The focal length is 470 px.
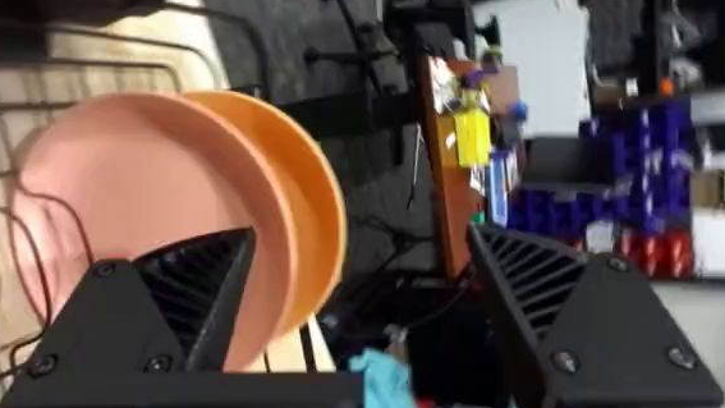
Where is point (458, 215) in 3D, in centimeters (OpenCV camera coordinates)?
(31.6, 3.8, 155.1)

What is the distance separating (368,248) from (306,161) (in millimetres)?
2500

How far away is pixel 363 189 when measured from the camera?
2.790 metres

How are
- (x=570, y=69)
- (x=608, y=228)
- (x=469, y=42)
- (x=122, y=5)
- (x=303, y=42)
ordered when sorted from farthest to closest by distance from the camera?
(x=570, y=69) → (x=303, y=42) → (x=608, y=228) → (x=469, y=42) → (x=122, y=5)

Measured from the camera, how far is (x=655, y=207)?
11.781ft

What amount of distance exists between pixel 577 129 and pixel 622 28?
0.781 m

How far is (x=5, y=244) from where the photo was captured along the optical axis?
0.273 meters

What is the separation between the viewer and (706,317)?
2.816m

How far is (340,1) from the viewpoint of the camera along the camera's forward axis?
2522 mm

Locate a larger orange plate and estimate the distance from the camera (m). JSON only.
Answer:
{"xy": [315, 218], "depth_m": 0.306}

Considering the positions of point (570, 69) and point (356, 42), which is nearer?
point (356, 42)

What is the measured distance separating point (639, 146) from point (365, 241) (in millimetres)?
2289

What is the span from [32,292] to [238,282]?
197mm

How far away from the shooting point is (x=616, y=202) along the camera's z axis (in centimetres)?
377.4

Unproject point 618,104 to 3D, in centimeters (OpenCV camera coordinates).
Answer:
(190.4, -74.5, 349.6)

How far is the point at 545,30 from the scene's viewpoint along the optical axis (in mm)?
3491

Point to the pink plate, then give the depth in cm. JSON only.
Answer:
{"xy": [134, 198], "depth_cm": 29.4}

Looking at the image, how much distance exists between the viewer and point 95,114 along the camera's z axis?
270 mm
